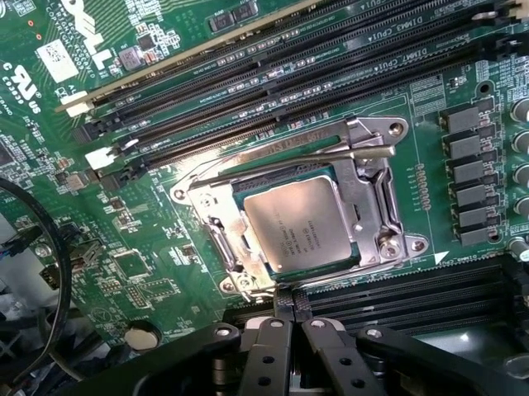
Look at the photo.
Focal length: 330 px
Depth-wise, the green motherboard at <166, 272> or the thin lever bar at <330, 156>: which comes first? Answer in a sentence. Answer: Of the green motherboard at <166, 272> and the thin lever bar at <330, 156>, the shallower in depth is the thin lever bar.
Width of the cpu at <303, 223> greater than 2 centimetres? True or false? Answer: True.
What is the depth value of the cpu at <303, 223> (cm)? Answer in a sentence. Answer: In camera coordinates, the cpu at <303, 223> has a depth of 13.9 centimetres.
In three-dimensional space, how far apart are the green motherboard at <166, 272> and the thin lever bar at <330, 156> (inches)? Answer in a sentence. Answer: As the crow flies, the green motherboard at <166, 272> to the thin lever bar at <330, 156> is 4.2 inches.
